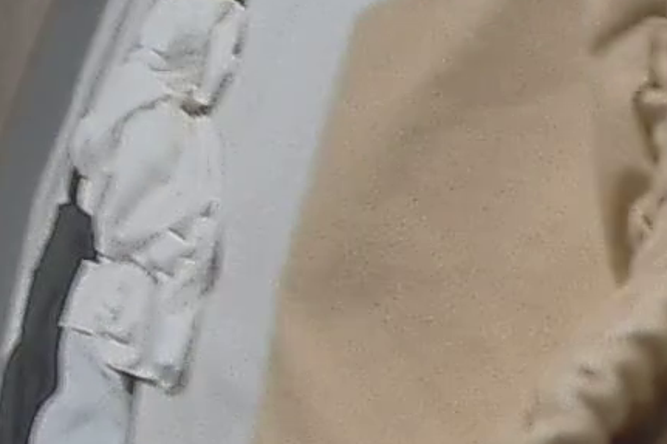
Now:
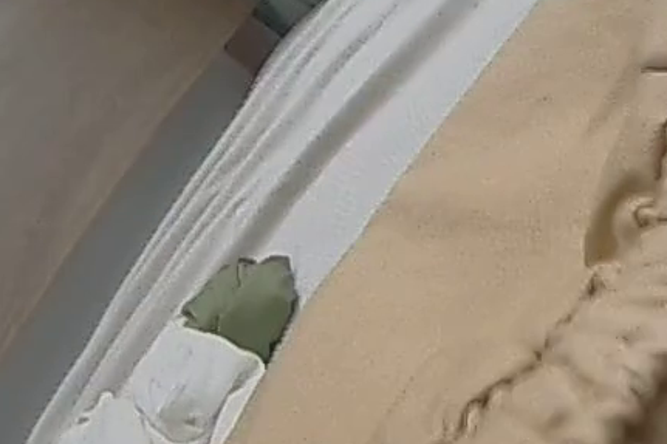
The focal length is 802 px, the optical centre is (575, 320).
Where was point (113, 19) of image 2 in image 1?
out of view
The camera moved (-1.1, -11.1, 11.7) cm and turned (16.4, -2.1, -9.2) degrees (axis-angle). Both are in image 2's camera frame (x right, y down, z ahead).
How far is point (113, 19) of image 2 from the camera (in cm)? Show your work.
Same point in image 1: out of view, so can't triangulate
Estimated depth ≈ 106.6 cm
